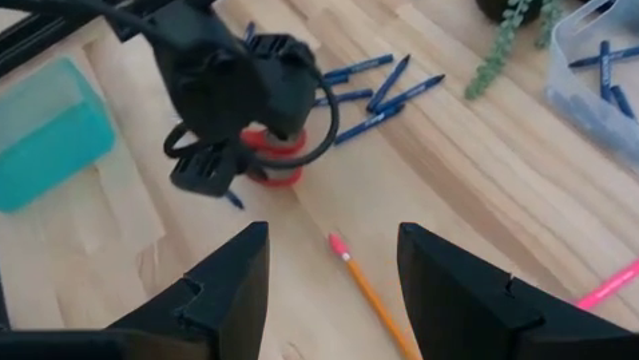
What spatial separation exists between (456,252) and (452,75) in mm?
431

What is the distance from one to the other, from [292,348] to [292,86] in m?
0.225

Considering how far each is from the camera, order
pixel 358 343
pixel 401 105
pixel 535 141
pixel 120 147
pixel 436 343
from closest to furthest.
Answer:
pixel 436 343
pixel 358 343
pixel 535 141
pixel 401 105
pixel 120 147

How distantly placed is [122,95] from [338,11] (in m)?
0.310

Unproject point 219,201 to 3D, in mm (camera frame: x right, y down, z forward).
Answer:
(-108, 23, 466)

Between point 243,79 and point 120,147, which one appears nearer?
point 243,79

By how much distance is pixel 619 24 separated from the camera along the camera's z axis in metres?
0.453

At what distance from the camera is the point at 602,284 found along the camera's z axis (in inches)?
14.38

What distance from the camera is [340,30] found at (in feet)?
1.788

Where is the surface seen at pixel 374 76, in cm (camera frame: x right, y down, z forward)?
(6.3, -11.9, 50.2)

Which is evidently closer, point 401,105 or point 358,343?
point 358,343

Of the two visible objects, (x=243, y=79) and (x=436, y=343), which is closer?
(x=436, y=343)

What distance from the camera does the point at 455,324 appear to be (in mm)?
79

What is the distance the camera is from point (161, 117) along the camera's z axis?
0.539 m

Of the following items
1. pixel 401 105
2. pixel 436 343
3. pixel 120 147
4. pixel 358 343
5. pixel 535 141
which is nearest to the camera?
pixel 436 343

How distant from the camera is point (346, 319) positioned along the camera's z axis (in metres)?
0.388

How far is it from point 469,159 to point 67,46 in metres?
0.603

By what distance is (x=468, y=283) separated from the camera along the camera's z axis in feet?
0.249

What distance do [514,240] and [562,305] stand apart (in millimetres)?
354

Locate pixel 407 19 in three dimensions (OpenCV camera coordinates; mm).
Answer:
(107, -197, 531)

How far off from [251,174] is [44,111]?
33.1 centimetres

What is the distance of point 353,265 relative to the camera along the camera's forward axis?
40.3 centimetres

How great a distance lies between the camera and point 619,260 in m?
0.372
